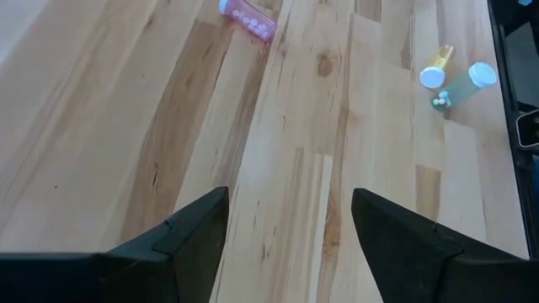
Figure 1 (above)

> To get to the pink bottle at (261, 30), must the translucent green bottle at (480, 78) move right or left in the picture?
left
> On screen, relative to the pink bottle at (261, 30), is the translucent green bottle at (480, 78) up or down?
down
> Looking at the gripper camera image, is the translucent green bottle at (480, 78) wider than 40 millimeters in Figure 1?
No
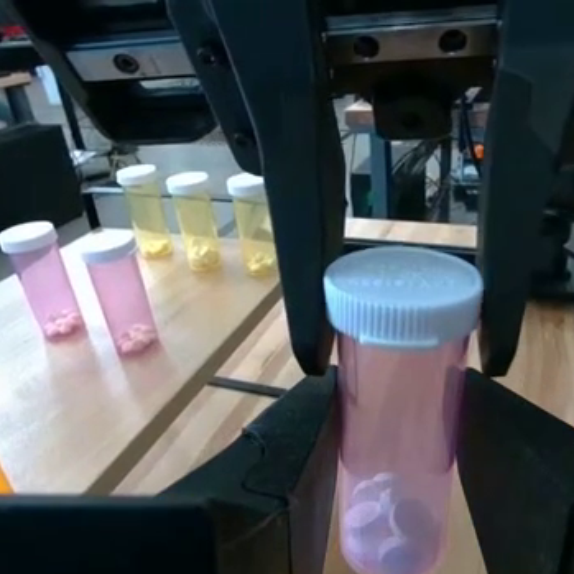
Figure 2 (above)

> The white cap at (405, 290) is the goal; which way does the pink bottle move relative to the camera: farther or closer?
closer
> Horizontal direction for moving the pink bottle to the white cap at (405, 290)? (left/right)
right
